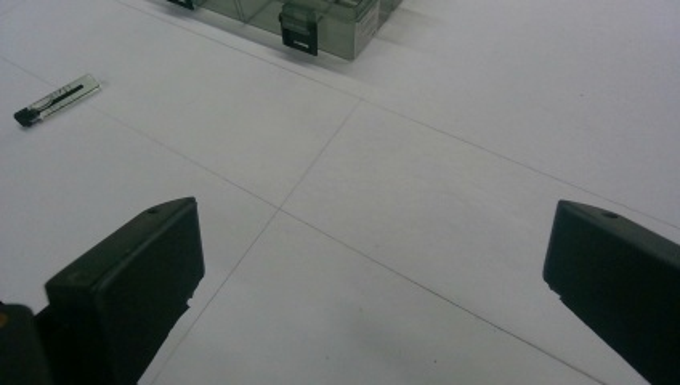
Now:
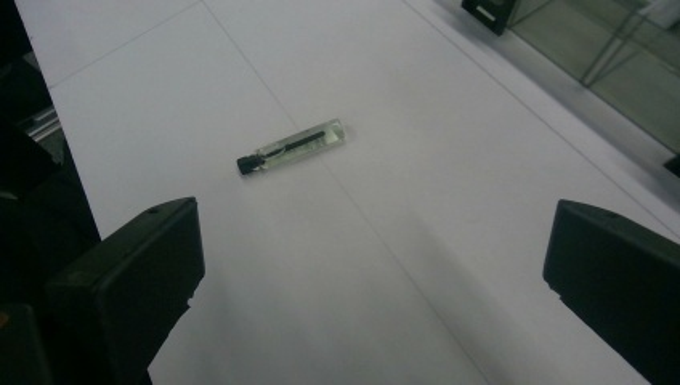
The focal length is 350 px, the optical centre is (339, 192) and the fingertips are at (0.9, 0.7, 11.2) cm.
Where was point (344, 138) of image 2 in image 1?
[99, 87]
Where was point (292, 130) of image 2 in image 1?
[51, 88]
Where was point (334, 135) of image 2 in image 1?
[91, 86]
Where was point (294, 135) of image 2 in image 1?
[56, 91]
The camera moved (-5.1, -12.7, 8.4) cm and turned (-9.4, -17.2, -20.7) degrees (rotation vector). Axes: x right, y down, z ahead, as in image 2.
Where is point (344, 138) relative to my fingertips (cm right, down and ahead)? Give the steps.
Same point in image 1: (99, 87)
Lens distortion: small
Without the rotation = (99, 87) rotated by (9.4, 17.2, 20.7) degrees = (273, -18)
Parallax in y = -18 − 138 = -156 px
Pixels from centre = -18 − 192 = -210 px
Depth = (focal length × move down − pixels from centre × move ahead) / parallax = (350 × (-12.7) − (-210) × 8.4) / (-156) = (-4445 − (-1764)) / (-156) = -2681 / (-156) = 17.2 cm
Right of the camera = (x − centre x) × depth / focal length = (344 − 339) × 17.2 / 350 = 0.2 cm
Down from the camera = (y − centre y) × depth / focal length = (138 − 192) × 17.2 / 350 = -2.7 cm
Offset = (right, down, depth) − fingertips = (0.2, -2.7, 17.2) − (0.9, 0.7, 11.2) = (-0.7, -3.4, 6.0) cm
Between the fingers? no
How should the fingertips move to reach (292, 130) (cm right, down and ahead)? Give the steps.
Same point in image 1: (51, 88)
Lens distortion: small
Without the rotation = (51, 88) rotated by (9.4, 17.2, 20.7) degrees = (236, -27)
Parallax in y = -27 − 130 = -157 px
Pixels from centre = -27 − 192 = -219 px
Depth = (focal length × move down − pixels from centre × move ahead) / parallax = (350 × (-12.7) − (-219) × 8.4) / (-157) = (-4445 − (-1839.6)) / (-157) = -2605.4 / (-157) = 16.6 cm
Right of the camera = (x − centre x) × depth / focal length = (292 − 339) × 16.6 / 350 = -2.2 cm
Down from the camera = (y − centre y) × depth / focal length = (130 − 192) × 16.6 / 350 = -2.9 cm
Offset = (right, down, depth) − fingertips = (-2.2, -2.9, 16.6) − (0.9, 0.7, 11.2) = (-3.1, -3.6, 5.4) cm
Between the fingers? no
